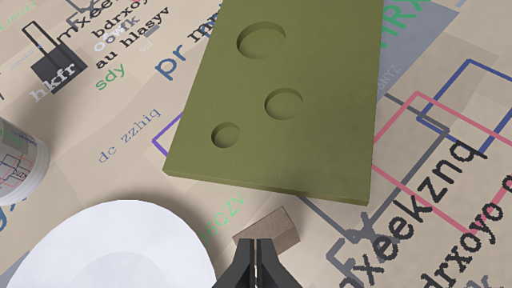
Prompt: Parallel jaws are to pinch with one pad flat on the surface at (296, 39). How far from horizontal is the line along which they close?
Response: 90°

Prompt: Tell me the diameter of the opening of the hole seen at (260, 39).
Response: 0.045 meters

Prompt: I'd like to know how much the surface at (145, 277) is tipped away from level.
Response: 0°

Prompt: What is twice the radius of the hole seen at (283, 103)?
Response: 0.031 meters

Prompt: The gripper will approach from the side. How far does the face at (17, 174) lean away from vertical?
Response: 0°

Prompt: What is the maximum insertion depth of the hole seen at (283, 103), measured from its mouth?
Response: 0.007 meters

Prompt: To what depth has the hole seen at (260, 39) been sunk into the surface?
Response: 0.009 meters

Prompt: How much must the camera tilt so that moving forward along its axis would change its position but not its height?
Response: 61°

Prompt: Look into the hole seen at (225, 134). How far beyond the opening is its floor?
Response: 0.008 meters

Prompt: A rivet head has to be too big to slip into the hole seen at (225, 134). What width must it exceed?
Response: 0.024 meters

